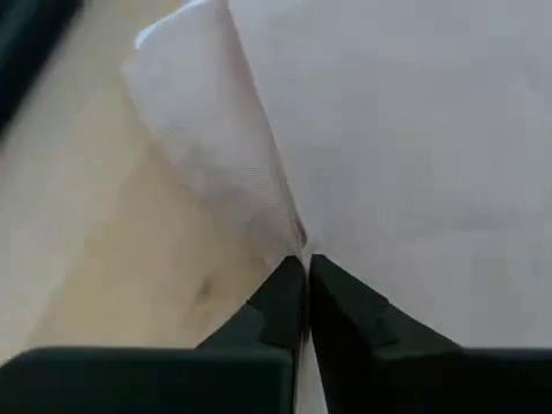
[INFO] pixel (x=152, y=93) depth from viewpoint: 144 mm.
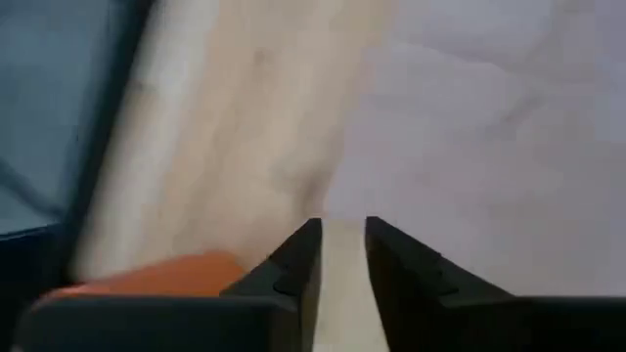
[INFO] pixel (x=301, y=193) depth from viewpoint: 223 mm.
